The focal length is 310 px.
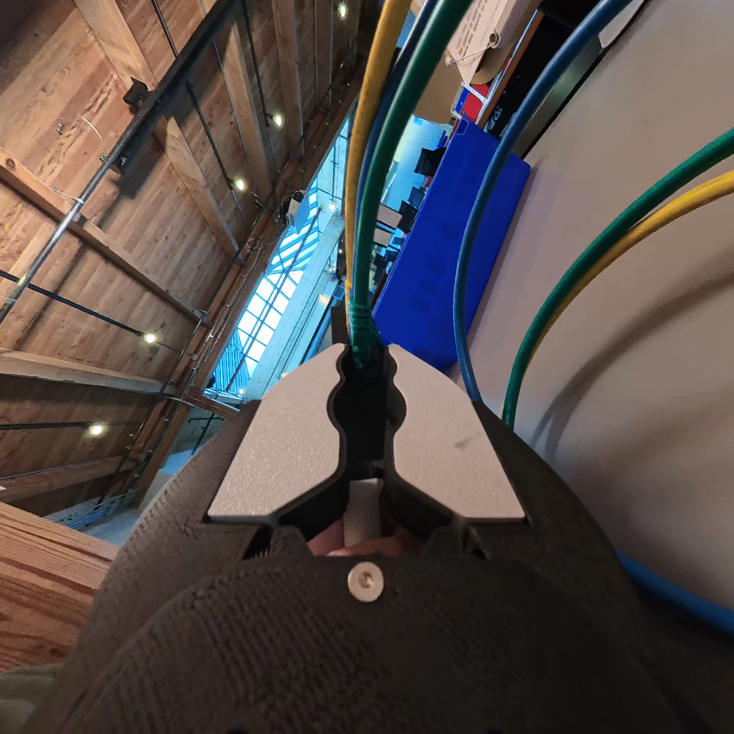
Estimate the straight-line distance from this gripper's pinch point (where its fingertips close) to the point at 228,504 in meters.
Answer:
0.092

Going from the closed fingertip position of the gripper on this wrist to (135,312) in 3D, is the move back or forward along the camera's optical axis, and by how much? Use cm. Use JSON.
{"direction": "forward", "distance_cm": 369.0}

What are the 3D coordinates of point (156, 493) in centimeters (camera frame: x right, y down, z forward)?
(-329.9, 198.6, 482.7)

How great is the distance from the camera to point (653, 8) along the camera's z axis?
0.248 metres

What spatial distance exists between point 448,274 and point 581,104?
0.671 feet

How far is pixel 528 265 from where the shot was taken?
0.266 meters

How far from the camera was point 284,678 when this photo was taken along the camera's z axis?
0.133 feet

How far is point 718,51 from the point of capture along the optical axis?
15.8 cm

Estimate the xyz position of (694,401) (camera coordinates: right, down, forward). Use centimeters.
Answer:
(10.7, 1.1, 10.1)

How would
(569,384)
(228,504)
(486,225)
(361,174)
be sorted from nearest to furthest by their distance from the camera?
(228,504), (361,174), (569,384), (486,225)

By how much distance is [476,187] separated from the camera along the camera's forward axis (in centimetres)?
35.2

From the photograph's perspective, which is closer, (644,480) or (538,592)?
(538,592)

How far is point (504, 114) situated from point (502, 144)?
1988 millimetres

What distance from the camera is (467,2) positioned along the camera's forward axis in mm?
65

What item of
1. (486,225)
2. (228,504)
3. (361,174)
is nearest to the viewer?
(228,504)

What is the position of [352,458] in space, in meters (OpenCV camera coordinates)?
(-0.007, 0.045, 0.149)

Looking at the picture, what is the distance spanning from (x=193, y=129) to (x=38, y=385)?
3.165 meters

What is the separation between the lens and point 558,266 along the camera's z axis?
0.713ft

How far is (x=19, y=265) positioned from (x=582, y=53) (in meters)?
3.652

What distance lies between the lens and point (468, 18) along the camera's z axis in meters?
0.333

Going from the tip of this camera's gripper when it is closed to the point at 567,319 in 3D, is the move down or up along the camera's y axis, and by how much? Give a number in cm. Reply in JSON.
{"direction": "up", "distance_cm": 2.0}

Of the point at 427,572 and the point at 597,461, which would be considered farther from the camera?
the point at 597,461

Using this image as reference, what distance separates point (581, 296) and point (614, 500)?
11.7 cm

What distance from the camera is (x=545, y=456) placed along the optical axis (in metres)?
0.153

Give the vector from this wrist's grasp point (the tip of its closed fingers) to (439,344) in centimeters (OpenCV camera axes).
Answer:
(7.7, -1.6, 18.6)

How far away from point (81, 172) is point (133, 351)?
7.233ft

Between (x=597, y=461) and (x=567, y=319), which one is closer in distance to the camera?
(x=597, y=461)
